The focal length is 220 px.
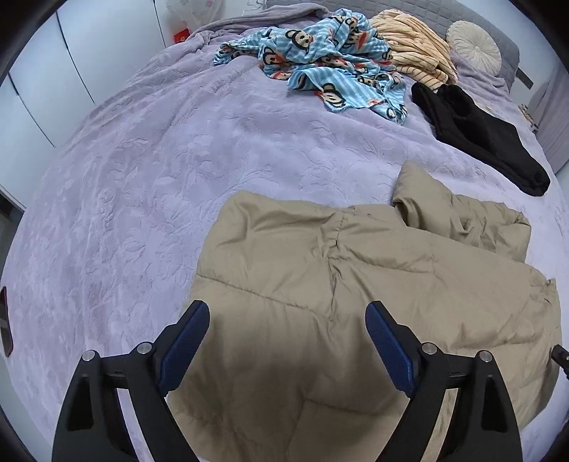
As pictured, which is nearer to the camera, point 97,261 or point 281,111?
point 97,261

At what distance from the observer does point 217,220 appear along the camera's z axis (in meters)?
0.186

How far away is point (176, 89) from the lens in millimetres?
339

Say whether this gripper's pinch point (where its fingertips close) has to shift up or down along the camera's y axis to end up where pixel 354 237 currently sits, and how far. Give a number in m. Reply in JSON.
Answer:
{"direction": "up", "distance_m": 0.040}

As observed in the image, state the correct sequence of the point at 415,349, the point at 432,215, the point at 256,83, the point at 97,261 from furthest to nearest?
the point at 256,83 > the point at 97,261 > the point at 432,215 > the point at 415,349

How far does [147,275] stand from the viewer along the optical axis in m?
0.209

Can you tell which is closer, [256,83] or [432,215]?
[432,215]

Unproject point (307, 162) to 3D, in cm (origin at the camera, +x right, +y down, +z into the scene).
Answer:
(2.6, -10.3, 26.7)

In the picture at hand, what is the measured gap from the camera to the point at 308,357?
131 millimetres

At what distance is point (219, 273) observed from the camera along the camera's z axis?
0.541 feet

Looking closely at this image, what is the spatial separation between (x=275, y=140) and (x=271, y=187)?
0.085m

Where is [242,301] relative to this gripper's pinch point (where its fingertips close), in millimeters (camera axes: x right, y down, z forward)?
(-32, 7, 24)

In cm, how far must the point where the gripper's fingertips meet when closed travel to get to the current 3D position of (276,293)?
2.9

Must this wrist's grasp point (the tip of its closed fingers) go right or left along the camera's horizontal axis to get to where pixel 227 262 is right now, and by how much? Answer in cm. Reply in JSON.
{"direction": "left", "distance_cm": 4.6}

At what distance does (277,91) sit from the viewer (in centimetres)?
33.9

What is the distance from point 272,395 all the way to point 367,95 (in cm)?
45.4

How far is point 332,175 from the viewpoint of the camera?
25.9cm

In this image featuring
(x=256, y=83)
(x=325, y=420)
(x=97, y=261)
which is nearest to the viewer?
(x=325, y=420)

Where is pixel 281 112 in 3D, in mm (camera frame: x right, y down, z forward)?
(-8, -203, 299)

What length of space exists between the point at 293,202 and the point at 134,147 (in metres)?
0.296

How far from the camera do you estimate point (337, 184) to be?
25.5cm

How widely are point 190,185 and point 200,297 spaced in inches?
6.64

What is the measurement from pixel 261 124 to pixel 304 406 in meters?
0.348

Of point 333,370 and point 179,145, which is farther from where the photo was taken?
point 179,145

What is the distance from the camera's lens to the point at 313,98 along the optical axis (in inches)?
12.71

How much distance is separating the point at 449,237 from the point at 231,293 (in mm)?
213

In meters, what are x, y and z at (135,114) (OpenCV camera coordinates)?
(-0.317, -0.273, 0.323)
